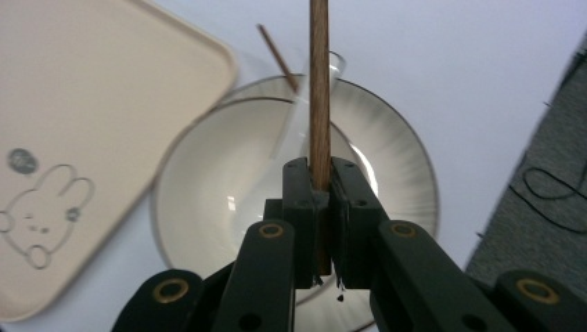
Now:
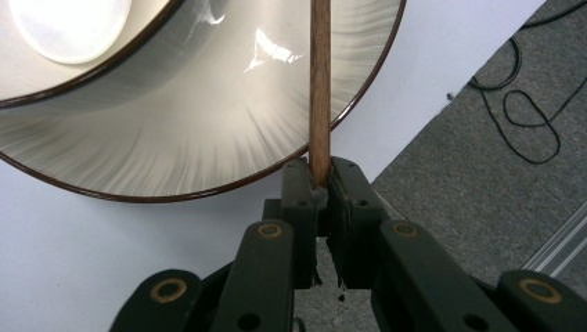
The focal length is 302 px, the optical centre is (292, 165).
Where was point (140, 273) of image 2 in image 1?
out of view
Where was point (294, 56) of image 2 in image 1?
hidden
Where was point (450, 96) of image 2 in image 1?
[479, 234]
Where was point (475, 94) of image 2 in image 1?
hidden
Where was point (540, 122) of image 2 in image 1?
[568, 192]
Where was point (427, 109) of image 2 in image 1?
[467, 245]
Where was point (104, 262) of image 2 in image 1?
out of view
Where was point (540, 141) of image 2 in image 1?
[577, 210]
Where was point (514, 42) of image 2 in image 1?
hidden
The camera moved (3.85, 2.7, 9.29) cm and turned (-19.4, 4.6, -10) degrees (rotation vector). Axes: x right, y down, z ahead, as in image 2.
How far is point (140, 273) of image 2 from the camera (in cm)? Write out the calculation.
Same point in image 1: out of view, so can't triangulate
Estimated depth ≈ 13.3 cm
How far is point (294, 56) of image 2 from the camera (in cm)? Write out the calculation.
Same point in image 1: hidden, so can't triangulate
Estimated depth ≈ 12.6 cm
